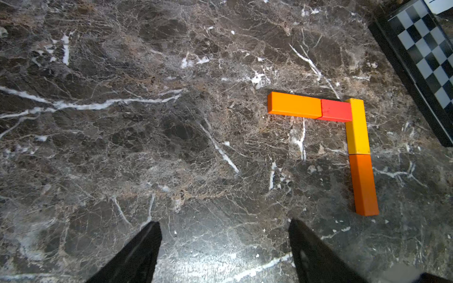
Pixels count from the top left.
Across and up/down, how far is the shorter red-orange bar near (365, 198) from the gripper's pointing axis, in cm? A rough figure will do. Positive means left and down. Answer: [-23, 11]
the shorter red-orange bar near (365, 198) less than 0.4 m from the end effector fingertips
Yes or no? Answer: Yes
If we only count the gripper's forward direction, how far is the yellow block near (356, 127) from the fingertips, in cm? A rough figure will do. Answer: 19
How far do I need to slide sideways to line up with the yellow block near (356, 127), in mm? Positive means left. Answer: -228
